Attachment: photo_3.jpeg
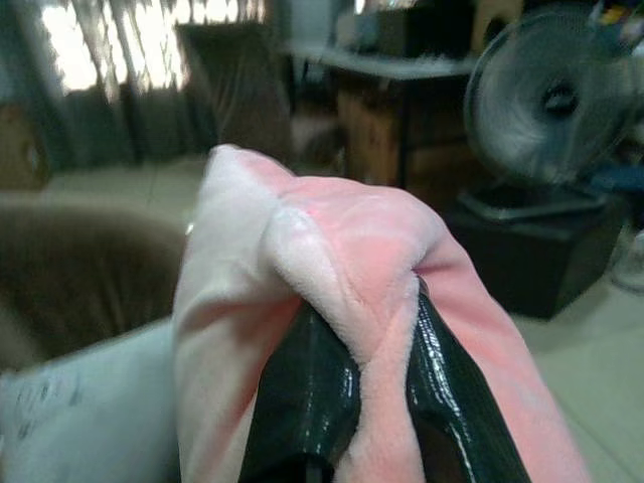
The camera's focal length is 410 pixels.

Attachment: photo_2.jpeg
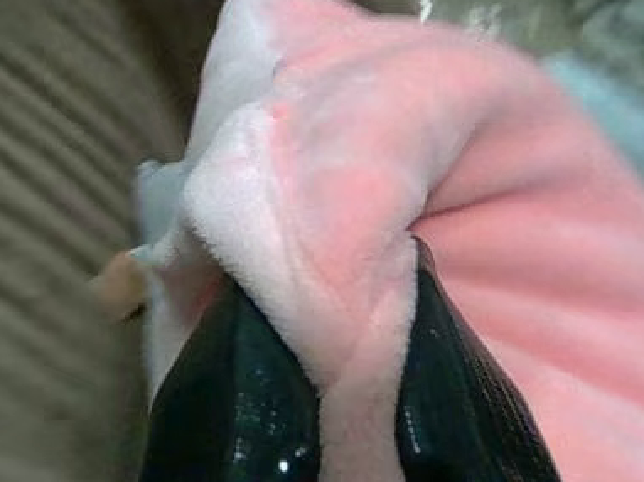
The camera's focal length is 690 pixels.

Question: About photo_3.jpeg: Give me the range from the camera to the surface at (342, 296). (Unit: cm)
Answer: 6.5

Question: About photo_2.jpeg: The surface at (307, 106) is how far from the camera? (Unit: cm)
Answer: 9.7

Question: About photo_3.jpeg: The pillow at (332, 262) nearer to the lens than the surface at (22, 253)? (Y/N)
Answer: Y

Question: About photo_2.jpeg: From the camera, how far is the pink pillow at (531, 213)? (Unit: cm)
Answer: 12.4

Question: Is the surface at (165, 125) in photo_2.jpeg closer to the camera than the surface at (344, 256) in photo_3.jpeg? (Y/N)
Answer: N

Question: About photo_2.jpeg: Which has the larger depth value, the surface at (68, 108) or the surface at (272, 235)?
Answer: surface at (68, 108)

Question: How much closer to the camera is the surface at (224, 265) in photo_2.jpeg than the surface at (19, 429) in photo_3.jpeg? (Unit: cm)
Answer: 36.6

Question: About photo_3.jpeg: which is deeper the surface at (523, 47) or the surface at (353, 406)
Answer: surface at (523, 47)

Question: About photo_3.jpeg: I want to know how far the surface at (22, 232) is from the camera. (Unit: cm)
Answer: 60.3

